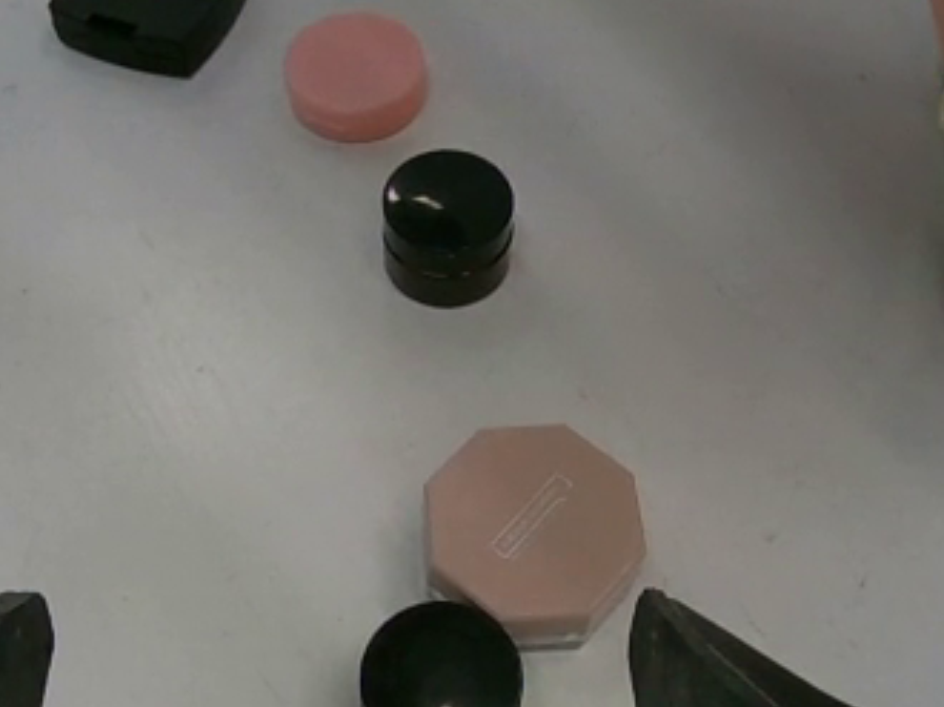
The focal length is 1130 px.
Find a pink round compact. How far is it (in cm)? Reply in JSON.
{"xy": [356, 70], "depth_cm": 43.3}
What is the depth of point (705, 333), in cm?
39.3
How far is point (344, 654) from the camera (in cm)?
34.5
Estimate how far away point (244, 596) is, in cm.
35.4
